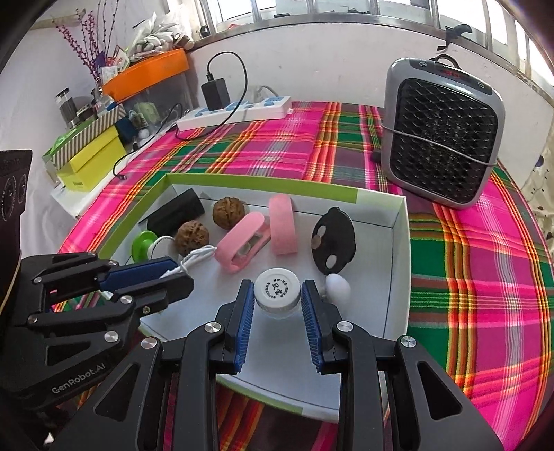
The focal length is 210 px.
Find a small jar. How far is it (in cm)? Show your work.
Location: (277, 289)
Endpoints: (255, 279), (298, 302)
Size in pixels = √((298 - 255)² + (302 - 279)²) = 49 px
Real size ≈ 2.7 cm
Distance from the camera = focal length × real size / size in pixels = 210 × 2.7 / 49 = 11.6 cm
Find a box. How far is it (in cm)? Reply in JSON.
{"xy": [400, 264], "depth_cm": 11.8}
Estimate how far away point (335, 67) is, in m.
0.354
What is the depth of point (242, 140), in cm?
30.6
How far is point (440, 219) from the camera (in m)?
0.156
